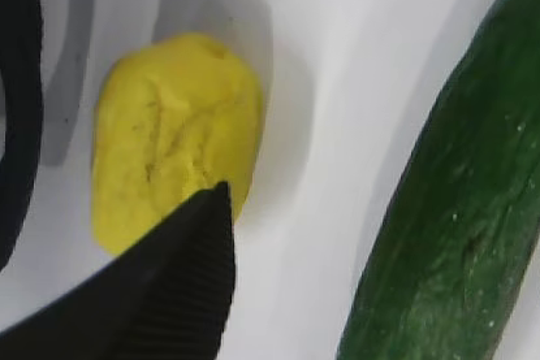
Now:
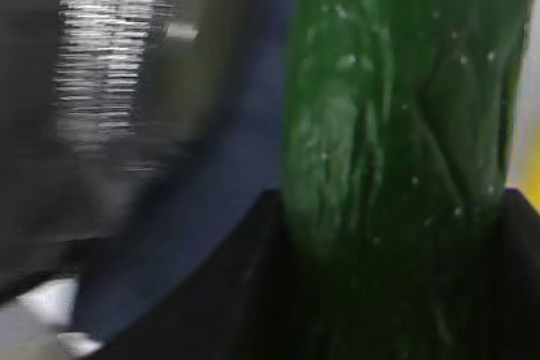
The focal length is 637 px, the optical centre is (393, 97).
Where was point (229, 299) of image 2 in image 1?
on the gripper
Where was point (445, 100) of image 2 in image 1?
moved
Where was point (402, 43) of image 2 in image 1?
moved
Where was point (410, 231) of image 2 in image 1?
moved
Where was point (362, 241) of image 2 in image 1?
moved
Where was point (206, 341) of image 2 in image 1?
on the gripper
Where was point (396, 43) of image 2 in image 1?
moved
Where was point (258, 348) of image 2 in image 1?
on the gripper
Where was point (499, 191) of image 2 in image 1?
on the gripper
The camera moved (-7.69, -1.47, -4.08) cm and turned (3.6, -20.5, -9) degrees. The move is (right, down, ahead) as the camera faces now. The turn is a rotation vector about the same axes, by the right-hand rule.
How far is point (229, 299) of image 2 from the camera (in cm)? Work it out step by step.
In image 1: it moves with the camera, so can't triangulate
Estimated depth ≈ 8.0 cm
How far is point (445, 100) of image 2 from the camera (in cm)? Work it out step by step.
In image 1: it moved, so can't triangulate
Estimated depth ≈ 8.9 cm
